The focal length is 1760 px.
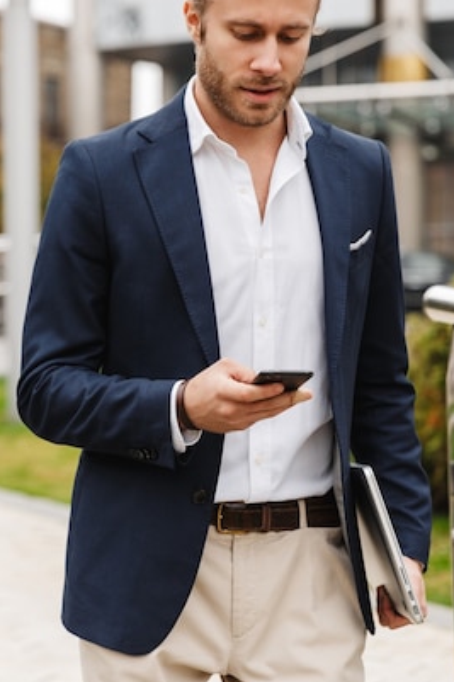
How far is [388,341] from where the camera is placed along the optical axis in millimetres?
2905

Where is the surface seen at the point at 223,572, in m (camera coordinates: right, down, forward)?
(-0.01, 0.35, 2.67)

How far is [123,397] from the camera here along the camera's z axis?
254 centimetres

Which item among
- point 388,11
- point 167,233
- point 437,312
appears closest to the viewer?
point 167,233

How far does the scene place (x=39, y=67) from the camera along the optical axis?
48.0 m

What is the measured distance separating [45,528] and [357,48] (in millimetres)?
26991

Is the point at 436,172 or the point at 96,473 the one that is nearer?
the point at 96,473

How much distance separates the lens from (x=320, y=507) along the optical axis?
2725mm

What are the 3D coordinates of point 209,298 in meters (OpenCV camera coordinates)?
(-0.03, -0.06, 2.60)

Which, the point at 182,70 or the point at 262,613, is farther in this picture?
the point at 182,70

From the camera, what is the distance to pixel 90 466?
2717mm

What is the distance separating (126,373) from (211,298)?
0.18 metres

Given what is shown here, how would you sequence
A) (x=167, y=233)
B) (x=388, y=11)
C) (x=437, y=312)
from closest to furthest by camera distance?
(x=167, y=233)
(x=437, y=312)
(x=388, y=11)

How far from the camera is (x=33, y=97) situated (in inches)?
496

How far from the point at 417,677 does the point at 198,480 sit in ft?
11.1

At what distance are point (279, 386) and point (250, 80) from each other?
49 centimetres

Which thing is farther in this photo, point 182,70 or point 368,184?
point 182,70

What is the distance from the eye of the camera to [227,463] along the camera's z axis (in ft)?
8.72

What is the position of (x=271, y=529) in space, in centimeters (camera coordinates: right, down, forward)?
(7, 29, 268)

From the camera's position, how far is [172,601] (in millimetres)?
2629

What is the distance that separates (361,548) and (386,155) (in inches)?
25.2

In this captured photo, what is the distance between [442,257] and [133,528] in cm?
2503

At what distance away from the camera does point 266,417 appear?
2381 millimetres
